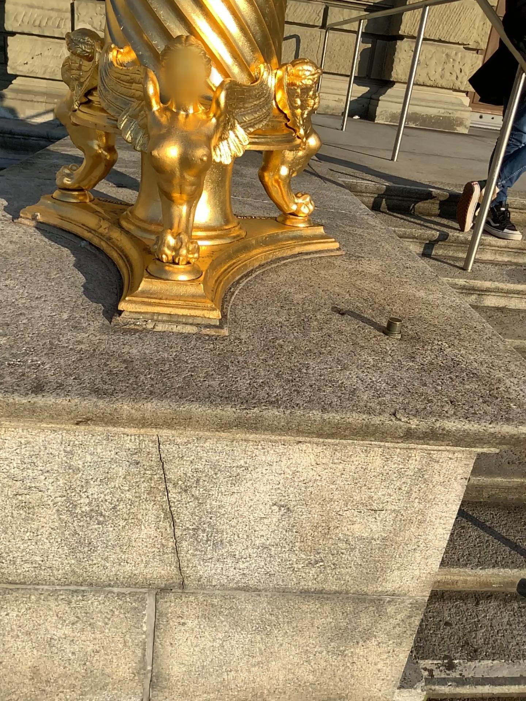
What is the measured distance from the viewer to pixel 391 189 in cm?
321

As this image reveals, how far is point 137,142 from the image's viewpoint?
3.99ft

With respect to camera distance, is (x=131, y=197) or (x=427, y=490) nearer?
(x=427, y=490)

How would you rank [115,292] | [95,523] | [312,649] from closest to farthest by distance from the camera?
[95,523] → [115,292] → [312,649]

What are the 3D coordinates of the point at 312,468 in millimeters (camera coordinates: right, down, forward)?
(97, 242, 1122)

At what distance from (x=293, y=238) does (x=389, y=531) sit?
80 cm

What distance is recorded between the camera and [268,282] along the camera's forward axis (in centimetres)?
140

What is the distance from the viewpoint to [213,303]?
1.15 m

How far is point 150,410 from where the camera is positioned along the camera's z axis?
0.89 metres

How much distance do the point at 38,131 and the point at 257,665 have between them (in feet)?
7.09

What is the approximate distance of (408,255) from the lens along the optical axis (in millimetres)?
1887

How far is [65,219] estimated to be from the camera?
5.09 ft

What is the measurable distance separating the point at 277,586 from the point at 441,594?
0.90 m

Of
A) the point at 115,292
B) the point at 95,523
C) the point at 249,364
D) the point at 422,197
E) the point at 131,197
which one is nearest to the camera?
the point at 249,364

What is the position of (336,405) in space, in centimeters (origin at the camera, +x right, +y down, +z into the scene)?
(12, 10, 94)

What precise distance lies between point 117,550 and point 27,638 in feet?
1.10

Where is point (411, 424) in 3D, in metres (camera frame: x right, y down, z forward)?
(0.24, 0.13, 0.94)

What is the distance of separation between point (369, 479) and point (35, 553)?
2.25 ft

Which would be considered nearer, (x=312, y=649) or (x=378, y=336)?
(x=378, y=336)

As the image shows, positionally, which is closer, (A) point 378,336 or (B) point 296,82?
(A) point 378,336

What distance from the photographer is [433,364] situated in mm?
1115

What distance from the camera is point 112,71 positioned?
1.24m

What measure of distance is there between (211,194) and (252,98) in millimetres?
249
